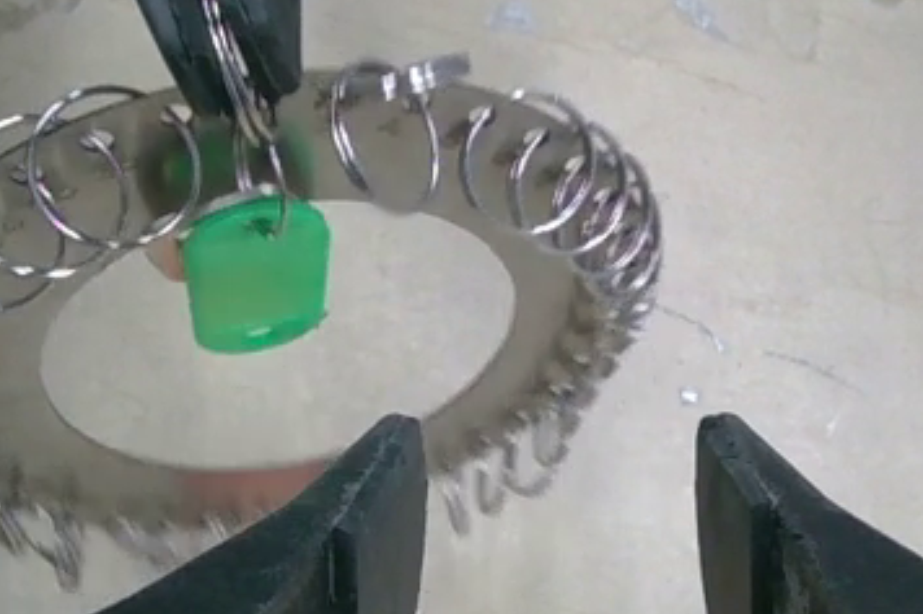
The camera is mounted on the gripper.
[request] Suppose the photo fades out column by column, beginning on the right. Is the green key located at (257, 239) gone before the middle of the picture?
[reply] no
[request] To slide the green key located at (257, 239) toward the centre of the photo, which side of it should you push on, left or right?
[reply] left
